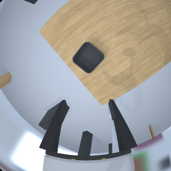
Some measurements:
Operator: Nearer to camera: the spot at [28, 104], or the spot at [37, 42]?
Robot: spot at [37, 42]
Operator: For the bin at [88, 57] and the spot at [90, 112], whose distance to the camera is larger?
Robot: spot at [90, 112]
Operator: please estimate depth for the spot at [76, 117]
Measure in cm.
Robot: 168
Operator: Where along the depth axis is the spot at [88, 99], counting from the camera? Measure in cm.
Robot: 135
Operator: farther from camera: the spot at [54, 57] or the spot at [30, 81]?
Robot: spot at [30, 81]
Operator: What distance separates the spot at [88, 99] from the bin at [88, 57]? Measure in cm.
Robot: 101
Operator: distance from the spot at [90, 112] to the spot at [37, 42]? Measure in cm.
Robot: 172
